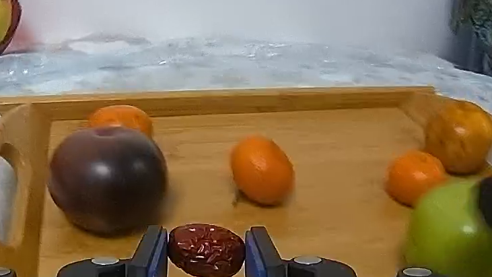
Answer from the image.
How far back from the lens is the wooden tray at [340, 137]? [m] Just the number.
0.365
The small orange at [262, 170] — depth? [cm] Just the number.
26.8
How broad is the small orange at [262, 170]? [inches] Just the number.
1.6
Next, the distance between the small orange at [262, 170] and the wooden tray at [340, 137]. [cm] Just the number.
12.0
